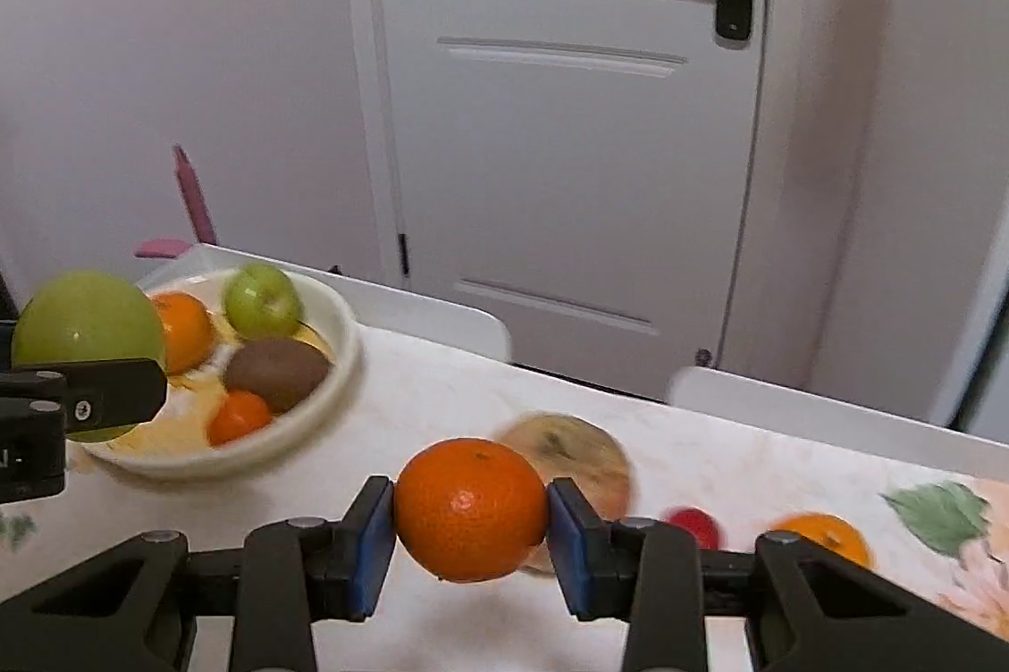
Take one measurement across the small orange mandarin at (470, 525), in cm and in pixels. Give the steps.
Physical span ~ 2.9 cm
Endpoints: (470, 439), (470, 581)
Span in the image = 581 - 439 = 142 px
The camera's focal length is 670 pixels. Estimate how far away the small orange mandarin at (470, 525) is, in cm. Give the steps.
Distance from the camera = focal length * physical span / span in the image = 670 * 2.9 / 142 = 13.7 cm
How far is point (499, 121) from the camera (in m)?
1.276
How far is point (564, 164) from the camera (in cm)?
126.7
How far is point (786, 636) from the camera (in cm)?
6.7
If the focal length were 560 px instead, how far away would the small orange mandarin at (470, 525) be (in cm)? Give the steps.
Distance from the camera = focal length * physical span / span in the image = 560 * 2.9 / 142 = 11.4 cm
